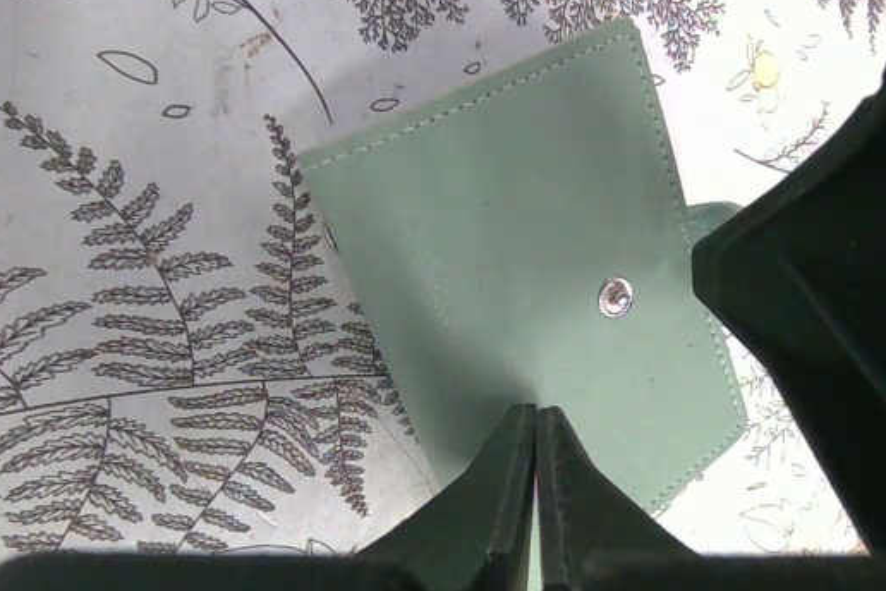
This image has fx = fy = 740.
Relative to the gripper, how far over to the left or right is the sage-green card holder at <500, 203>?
0.3 inches left

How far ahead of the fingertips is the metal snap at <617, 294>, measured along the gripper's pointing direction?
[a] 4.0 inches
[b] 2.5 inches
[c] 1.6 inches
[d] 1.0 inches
d

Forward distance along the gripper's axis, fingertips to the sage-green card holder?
1.1 inches

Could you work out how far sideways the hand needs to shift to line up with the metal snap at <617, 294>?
0.7 inches right

